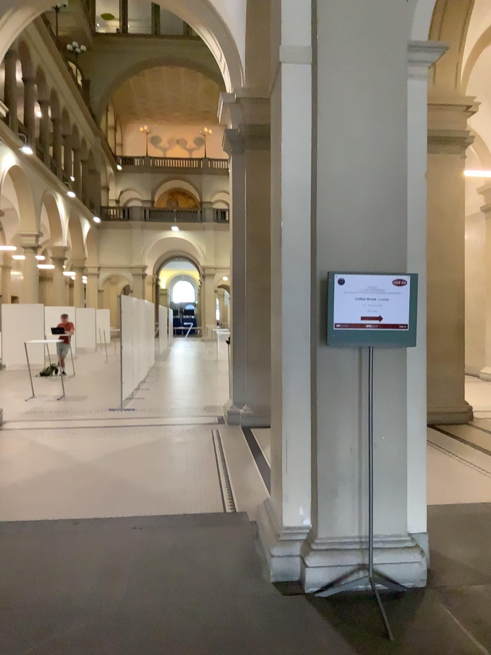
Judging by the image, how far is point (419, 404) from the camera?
3418mm

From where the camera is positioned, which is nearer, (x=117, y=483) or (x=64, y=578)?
(x=64, y=578)

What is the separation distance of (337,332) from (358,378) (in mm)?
356

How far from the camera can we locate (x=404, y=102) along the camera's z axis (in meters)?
3.32

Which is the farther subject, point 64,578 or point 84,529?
point 84,529

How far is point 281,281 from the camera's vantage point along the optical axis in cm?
336

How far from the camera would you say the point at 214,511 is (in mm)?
4316

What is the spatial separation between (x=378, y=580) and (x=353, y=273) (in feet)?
5.77

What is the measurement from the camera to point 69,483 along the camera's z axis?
469 centimetres

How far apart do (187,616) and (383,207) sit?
252cm

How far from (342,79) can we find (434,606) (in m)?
3.00

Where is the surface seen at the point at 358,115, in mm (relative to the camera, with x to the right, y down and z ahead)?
(668, -1206, 3223)

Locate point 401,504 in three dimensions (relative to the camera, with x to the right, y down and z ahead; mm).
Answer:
(962, 1125, 3357)

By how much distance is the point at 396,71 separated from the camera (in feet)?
10.7

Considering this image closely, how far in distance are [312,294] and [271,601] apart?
5.68ft

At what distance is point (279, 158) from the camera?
3.39m

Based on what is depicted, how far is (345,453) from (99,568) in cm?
167

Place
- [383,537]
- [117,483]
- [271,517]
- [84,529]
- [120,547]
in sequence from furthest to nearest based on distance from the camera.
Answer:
[117,483] → [84,529] → [120,547] → [271,517] → [383,537]

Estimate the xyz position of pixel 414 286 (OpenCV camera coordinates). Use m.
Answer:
(0.95, -0.19, 3.08)

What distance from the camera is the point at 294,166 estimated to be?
3.32 m

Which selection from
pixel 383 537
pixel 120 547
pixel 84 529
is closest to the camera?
pixel 383 537

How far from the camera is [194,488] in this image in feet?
15.4

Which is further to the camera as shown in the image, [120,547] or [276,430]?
[120,547]
